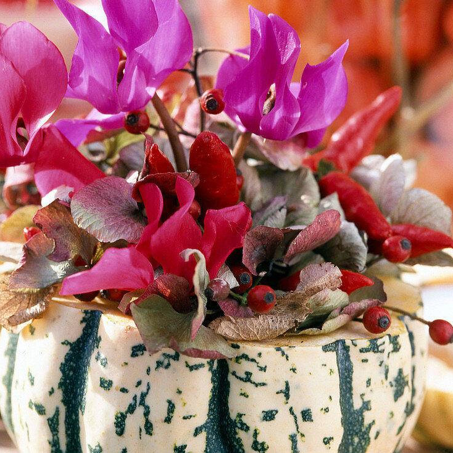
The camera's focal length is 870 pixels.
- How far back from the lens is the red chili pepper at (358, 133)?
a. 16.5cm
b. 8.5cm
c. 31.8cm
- c. 31.8cm
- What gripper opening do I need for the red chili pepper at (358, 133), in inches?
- 0.6in
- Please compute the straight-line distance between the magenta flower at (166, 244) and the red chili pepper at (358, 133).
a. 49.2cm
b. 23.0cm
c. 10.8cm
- c. 10.8cm
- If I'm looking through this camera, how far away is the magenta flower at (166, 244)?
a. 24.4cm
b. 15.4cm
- a. 24.4cm
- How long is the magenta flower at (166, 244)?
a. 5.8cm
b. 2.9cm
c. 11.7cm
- a. 5.8cm
